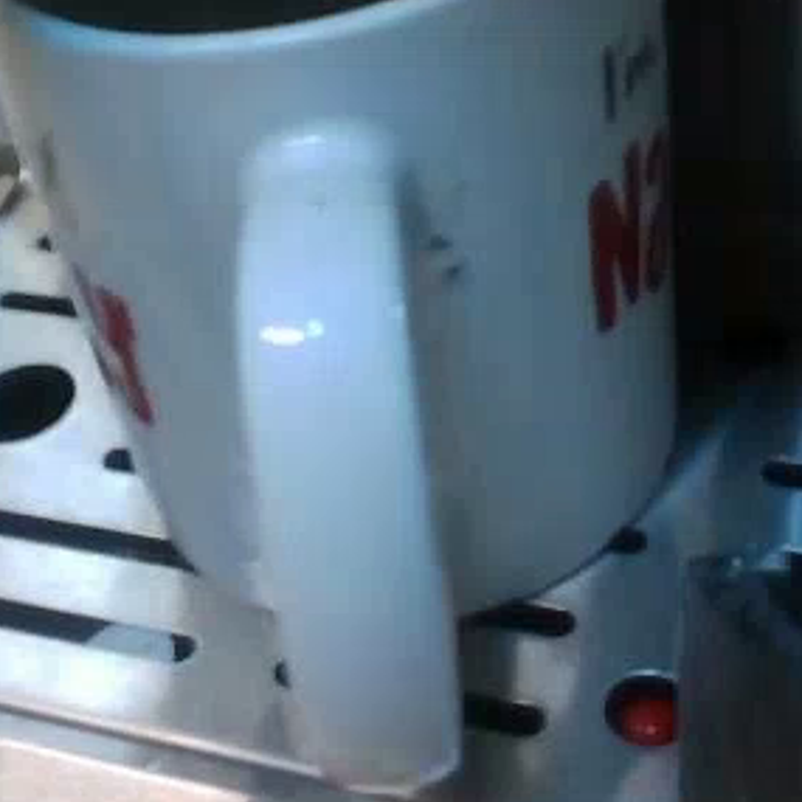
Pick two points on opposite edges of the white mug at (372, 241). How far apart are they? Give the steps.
Real span: about 7.3 cm
Endpoints: (98, 348), (664, 127)
Span in pixels = sqrt((664 - 98)^2 + (348 - 127)^2) = 608 px
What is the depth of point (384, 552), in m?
0.16
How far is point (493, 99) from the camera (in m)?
0.17
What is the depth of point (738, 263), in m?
0.27
